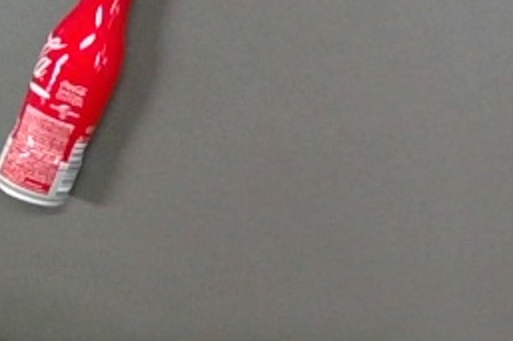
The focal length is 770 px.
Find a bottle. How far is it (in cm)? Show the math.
Pixel: (68, 82)
Edge pixels: (38, 61), (112, 91)
Span in pixels = √((112 - 38)² + (91 - 61)²) = 80 px
Real span ≈ 5.3 cm
Distance from the camera = focal length × real span / span in pixels = 770 × 5.3 / 80 = 51.0 cm
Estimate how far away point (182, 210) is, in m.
0.59
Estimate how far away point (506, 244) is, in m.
0.60
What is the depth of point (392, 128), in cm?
58.0
